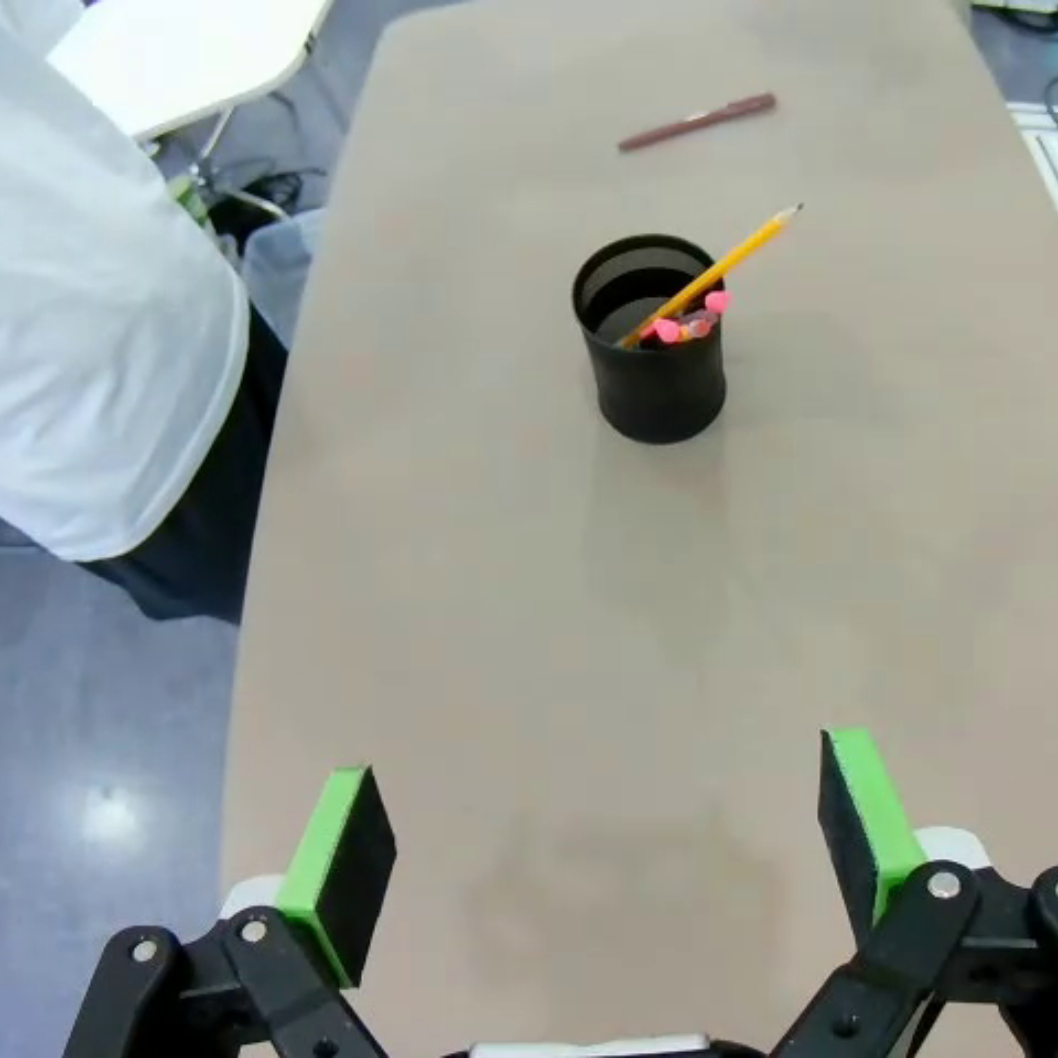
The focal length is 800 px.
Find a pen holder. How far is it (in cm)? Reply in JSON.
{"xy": [657, 391], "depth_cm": 43.7}
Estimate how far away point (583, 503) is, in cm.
48.8
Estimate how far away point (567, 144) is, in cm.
60.7
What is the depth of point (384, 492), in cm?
51.4
